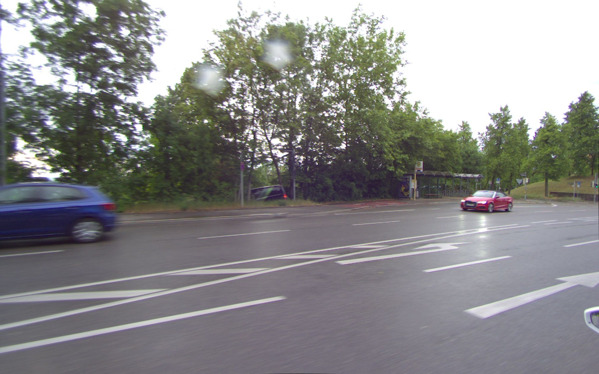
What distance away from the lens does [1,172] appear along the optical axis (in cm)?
1072

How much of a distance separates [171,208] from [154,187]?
1.68 m

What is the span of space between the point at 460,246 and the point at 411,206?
13107mm

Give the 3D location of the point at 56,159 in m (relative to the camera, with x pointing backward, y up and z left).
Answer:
(-12.05, 1.12, 9.61)

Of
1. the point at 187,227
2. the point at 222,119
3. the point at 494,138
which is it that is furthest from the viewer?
the point at 494,138

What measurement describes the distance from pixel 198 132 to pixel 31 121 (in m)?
6.26

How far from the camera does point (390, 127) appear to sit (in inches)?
1136

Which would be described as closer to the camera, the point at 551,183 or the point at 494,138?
the point at 494,138

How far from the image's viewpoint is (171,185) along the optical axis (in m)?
16.2

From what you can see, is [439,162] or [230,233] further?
[439,162]

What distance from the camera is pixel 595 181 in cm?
4559

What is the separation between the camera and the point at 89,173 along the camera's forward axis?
1295 centimetres

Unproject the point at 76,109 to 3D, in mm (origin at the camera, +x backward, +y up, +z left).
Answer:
(-12898, 3210, 9449)

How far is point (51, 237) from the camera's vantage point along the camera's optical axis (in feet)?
26.0

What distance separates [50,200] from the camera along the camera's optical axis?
7.20 meters

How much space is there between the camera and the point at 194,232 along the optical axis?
9187 mm

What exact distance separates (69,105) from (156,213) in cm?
626

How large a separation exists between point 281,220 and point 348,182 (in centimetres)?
1470

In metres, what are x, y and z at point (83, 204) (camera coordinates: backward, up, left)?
(-7.45, -0.35, 5.30)

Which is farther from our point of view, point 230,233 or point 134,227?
point 230,233

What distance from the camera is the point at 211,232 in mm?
9227

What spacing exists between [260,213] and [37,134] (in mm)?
8901

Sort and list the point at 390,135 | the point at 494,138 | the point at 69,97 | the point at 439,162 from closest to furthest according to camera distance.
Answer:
the point at 69,97
the point at 390,135
the point at 439,162
the point at 494,138
